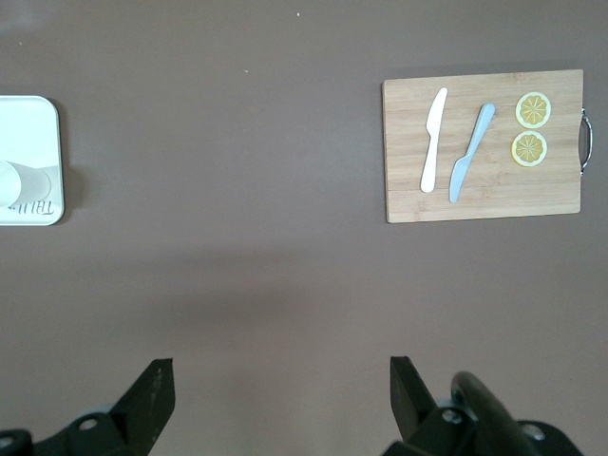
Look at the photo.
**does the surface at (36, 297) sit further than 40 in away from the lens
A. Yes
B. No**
B. No

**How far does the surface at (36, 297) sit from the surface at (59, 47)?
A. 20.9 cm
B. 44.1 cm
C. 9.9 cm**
B. 44.1 cm

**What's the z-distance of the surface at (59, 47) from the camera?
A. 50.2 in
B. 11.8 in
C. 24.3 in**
C. 24.3 in

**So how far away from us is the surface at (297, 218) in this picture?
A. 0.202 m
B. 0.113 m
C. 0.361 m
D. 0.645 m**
D. 0.645 m

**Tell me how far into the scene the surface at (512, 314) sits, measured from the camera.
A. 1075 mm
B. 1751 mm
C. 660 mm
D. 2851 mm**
C. 660 mm

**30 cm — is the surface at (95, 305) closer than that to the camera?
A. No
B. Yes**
A. No

